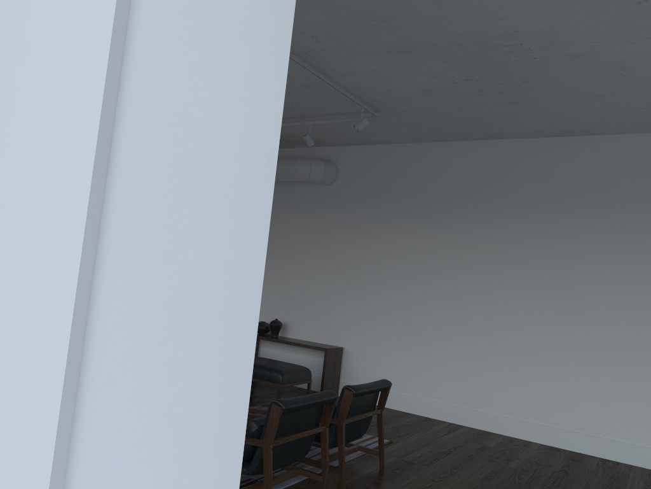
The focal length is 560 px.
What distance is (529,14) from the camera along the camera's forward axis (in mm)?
3571

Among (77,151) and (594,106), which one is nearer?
(77,151)

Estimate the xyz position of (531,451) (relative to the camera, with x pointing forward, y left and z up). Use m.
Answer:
(5.44, -1.98, -2.00)

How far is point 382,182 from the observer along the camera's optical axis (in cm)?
712

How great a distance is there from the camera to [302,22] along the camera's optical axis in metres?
4.03

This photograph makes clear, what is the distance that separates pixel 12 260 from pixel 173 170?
857 mm

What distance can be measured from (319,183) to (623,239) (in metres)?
3.73

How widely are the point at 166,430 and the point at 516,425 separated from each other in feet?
19.1

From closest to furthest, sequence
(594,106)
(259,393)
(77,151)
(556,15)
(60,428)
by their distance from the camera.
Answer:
(60,428) → (77,151) → (556,15) → (594,106) → (259,393)

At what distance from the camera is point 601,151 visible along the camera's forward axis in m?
5.82

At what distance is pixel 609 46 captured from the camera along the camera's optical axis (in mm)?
3877

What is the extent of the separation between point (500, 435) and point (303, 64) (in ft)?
14.0

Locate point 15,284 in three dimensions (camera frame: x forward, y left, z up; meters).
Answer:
(1.41, 0.77, -0.10)

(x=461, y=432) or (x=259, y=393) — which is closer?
(x=461, y=432)

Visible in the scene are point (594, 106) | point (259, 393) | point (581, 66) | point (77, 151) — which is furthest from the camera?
point (259, 393)

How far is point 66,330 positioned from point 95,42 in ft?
2.23

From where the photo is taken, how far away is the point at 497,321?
243 inches

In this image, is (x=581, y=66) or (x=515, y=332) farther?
(x=515, y=332)

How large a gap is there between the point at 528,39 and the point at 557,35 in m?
0.18

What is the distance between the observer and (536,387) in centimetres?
589

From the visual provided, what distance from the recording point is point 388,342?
22.4 ft

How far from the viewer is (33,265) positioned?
4.52 feet

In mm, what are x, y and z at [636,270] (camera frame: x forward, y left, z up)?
(5528, -3052, -259)
